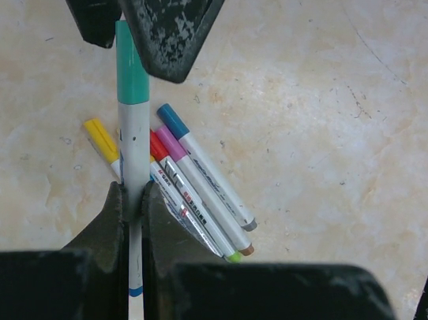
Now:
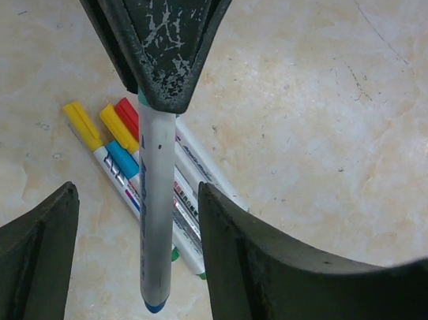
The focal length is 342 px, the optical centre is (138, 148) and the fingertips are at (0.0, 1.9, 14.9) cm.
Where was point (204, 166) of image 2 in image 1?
[212, 178]
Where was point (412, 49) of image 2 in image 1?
[409, 70]
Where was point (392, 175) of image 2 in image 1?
[392, 188]
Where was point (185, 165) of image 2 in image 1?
[195, 176]
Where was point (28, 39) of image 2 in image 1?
[53, 63]
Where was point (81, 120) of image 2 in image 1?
[100, 135]
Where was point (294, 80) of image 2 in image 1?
[296, 98]
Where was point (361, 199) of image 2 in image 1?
[362, 210]
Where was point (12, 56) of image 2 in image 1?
[39, 77]
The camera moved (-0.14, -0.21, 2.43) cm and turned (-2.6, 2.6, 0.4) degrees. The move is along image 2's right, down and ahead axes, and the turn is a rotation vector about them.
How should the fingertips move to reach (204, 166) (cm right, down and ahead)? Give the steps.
Match in image 1: (212, 178)
Lens distortion: small
With the camera's turn undone = (212, 178) rotated by (2.6, -2.6, -0.4) degrees = (196, 162)
Disparity in x = 196 - 204 = -8 px, too small to triangulate
Depth by eye ~ 25.0 cm
Right of the camera = (x - centre x) * depth / focal length = (204 - 138) * 25.0 / 342 = 4.8 cm
Down from the camera = (y - centre y) * depth / focal length = (166 - 148) * 25.0 / 342 = 1.3 cm
From the fingertips = (right, down, depth) - fingertips = (4.8, 1.3, 25.0) - (0.0, 1.9, 14.9) = (4.8, -0.6, 10.1) cm
Between the fingers? no
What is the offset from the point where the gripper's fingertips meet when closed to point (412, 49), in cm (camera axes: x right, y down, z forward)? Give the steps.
Match in image 1: (409, 70)
Lens distortion: small
With the camera's turn undone = (409, 70) rotated by (2.6, -2.6, -0.4) degrees = (387, 55)
Disparity in x = 387 - 412 = -25 px
Pixels from centre = 387 - 138 = 249 px
Depth = (focal length * move right - pixels from centre * move ahead) / disparity = (342 * (-0.14) - 249 * 2.43) / (-25) = (-47.88 - 605.07) / (-25) = -652.95 / (-25) = 26.1 cm
Right of the camera ~ 21.2 cm
Down from the camera ~ -7.7 cm
From the fingertips = (right, down, depth) - fingertips = (21.2, -7.7, 26.1) - (0.0, 1.9, 14.9) = (21.2, -9.6, 11.2) cm
Between the fingers? no
